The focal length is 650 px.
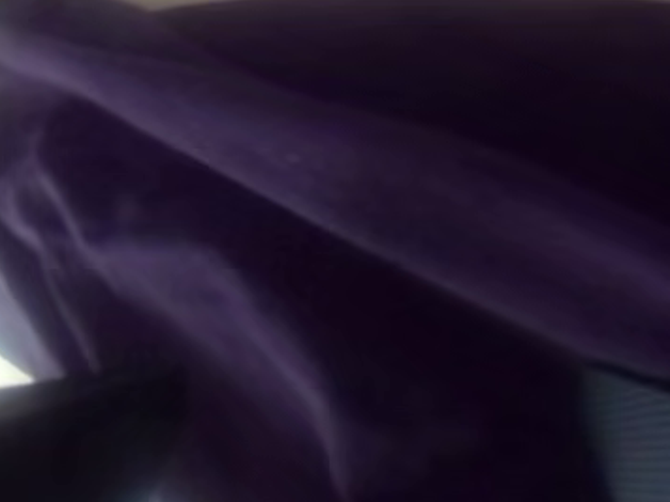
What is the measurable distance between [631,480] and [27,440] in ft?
0.264

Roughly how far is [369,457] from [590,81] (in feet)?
0.263

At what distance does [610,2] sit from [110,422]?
0.106 m

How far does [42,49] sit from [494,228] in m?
0.164

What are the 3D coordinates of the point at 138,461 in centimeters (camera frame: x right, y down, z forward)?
(-3.0, 3.2, 9.2)

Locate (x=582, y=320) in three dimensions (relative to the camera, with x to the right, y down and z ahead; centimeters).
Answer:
(3.6, 1.1, 9.1)

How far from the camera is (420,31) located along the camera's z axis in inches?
5.05

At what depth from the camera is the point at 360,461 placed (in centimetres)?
11.9

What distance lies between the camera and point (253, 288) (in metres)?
0.134

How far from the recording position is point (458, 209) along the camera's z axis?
0.333 feet

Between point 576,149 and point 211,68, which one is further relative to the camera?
point 211,68

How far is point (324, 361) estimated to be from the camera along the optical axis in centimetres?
12.3

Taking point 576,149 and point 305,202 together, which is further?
point 305,202

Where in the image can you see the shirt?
(334,222)

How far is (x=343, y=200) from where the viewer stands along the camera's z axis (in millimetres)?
115

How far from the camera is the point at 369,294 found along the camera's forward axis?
124 mm

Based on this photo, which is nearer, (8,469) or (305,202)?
(8,469)

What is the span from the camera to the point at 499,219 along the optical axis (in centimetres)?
9.7
